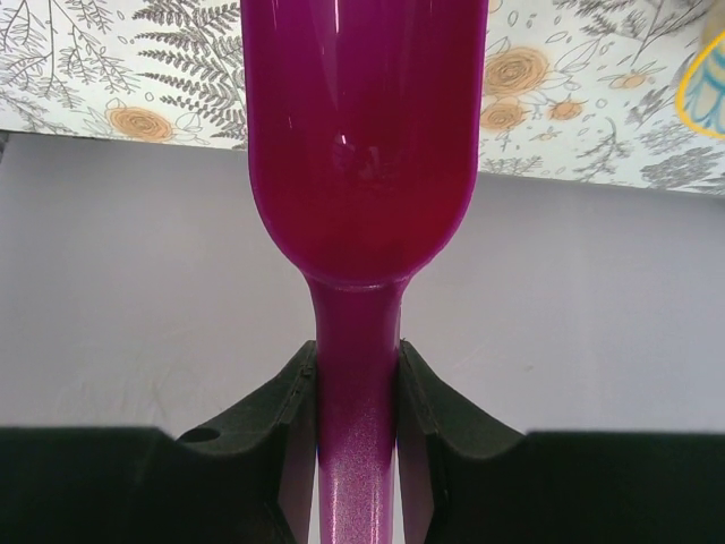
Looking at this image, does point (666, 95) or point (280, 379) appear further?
point (666, 95)

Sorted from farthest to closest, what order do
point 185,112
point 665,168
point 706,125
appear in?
1. point 665,168
2. point 185,112
3. point 706,125

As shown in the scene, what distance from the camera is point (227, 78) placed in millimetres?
253

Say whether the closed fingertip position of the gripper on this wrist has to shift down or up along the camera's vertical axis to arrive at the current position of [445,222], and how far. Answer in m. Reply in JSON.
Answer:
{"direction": "up", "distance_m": 0.033}

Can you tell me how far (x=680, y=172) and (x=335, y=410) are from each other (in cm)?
36.8

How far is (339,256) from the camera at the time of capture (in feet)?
0.364

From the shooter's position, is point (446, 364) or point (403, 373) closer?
point (403, 373)

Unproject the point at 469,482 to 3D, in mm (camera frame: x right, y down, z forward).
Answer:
(12, 24, 52)

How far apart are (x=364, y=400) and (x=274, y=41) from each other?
0.092 meters

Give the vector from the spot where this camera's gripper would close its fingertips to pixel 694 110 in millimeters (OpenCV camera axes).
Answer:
(146, -92, 42)

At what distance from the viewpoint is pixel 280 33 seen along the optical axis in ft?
0.332

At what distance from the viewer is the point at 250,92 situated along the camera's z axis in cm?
10.8

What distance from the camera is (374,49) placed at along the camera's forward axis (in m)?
0.099

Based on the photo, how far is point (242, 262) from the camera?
1.191ft

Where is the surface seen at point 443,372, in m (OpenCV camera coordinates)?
(0.067, 0.079, 0.370)

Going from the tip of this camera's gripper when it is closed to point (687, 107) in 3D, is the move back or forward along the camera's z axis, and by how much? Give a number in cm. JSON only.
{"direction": "forward", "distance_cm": 3.7}

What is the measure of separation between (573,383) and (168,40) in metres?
0.390

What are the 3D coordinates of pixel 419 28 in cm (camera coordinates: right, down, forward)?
(1.3, -5.6, 9.9)

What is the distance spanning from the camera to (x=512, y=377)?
0.378 m

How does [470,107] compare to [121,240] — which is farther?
[121,240]

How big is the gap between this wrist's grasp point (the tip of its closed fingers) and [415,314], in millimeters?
232

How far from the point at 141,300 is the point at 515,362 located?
31.2cm

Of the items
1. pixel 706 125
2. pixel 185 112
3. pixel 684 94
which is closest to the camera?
pixel 684 94

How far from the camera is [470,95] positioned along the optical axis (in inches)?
4.21

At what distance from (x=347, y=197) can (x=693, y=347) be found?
0.445 metres

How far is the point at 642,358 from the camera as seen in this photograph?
1.317ft

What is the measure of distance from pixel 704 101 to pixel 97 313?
39.6 cm
